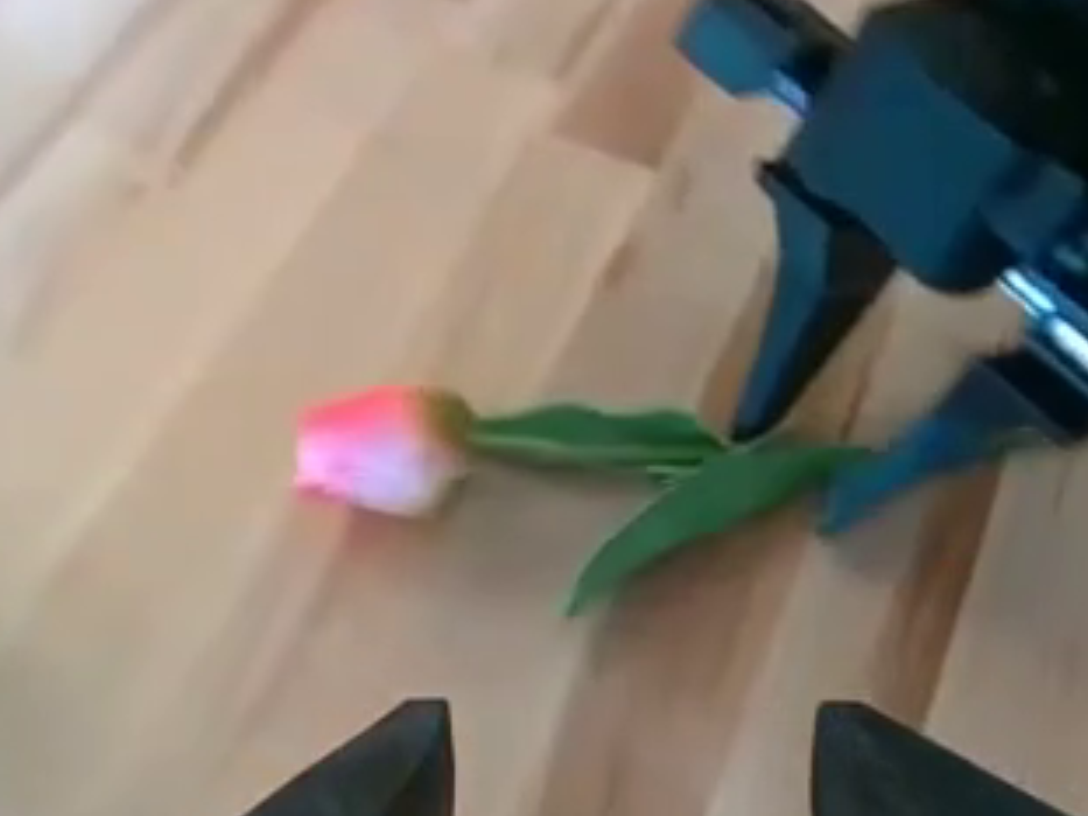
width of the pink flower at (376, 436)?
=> 3.1 centimeters
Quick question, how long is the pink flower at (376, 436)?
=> 4.3 centimeters
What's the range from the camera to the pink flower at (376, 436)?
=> 28.6 centimeters
